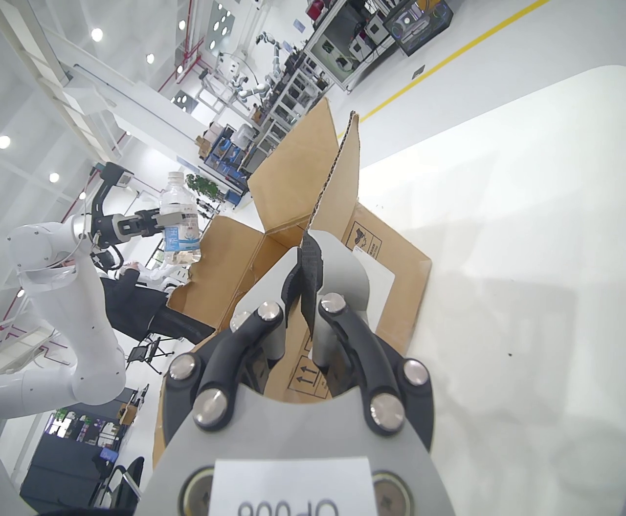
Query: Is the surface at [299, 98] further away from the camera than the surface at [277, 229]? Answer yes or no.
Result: Yes
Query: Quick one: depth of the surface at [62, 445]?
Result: 3.43 m
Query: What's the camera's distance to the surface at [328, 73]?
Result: 3.31 m
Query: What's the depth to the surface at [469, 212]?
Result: 0.32 m
